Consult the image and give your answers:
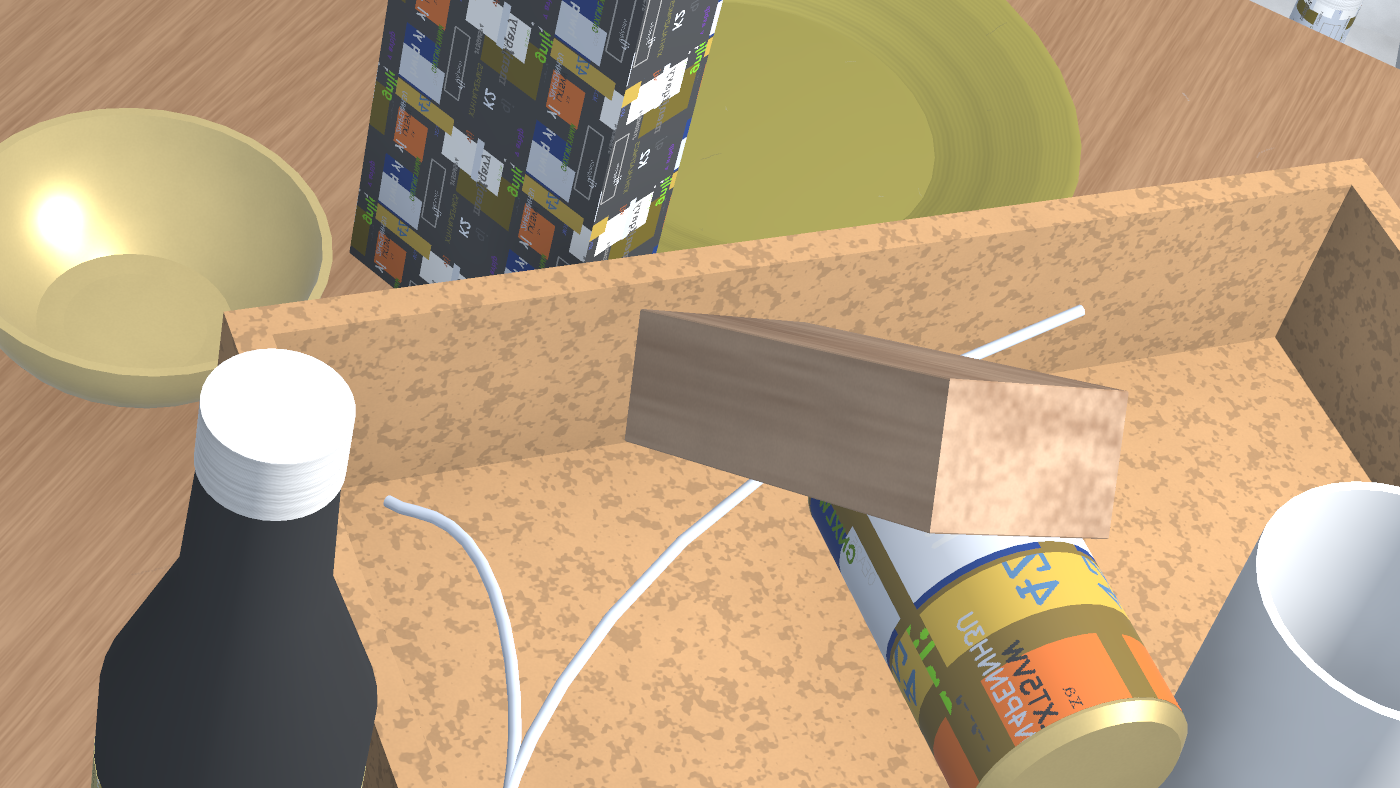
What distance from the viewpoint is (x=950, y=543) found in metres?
0.78

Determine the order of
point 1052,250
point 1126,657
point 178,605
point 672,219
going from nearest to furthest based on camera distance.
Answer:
point 178,605
point 1126,657
point 1052,250
point 672,219

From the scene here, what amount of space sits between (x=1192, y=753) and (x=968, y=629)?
8.1 cm

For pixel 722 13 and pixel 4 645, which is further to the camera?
pixel 722 13

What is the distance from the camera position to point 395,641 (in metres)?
0.80

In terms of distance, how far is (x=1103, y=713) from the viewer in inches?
29.38

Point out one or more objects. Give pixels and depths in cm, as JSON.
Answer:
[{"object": "bowl", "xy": [145, 249], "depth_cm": 87.9}]

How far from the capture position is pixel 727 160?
3.163 feet

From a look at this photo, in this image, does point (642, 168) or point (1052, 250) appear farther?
point (1052, 250)

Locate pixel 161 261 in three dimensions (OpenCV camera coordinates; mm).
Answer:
(-168, -41, 879)

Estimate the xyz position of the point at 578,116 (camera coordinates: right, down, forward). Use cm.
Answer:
(-3.4, -7.8, 79.6)

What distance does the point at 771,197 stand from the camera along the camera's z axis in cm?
95.6

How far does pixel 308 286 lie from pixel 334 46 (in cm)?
15.0

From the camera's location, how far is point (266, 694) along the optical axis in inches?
22.87

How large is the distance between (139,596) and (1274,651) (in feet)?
1.03

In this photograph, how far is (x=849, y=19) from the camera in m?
1.03

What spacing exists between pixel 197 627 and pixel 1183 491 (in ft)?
1.36

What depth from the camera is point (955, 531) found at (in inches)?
26.53
